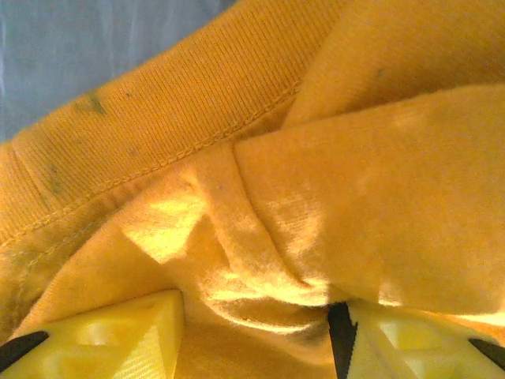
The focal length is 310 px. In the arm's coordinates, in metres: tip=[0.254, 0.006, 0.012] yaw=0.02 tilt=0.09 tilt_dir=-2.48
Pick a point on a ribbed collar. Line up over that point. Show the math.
Ribbed collar: at (158, 118)
Spot straight below the gripper: (252, 305)
Error right in the image ≈ -0.021 m
Error up in the image ≈ 0.056 m
Image right, in the arm's axes = (cos(yaw), sin(yaw)) = (cos(0.02), sin(0.02)) = (1.000, 0.020)
Image up, in the arm's axes = (-sin(yaw), cos(yaw)) = (-0.020, 1.000)
Move = error right × image right + error up × image up = -0.021 × (1.000, 0.020) + 0.056 × (-0.020, 1.000) = (-0.022, 0.056) m
Target = tip + move = (0.254, 0.006) + (-0.022, 0.056) = (0.232, 0.062) m
Distance to move = √((-0.022)² + 0.056²) = 0.060 m
Lined up before the move (within 0.02 m)? 0.060 ≥ 0.02, so no
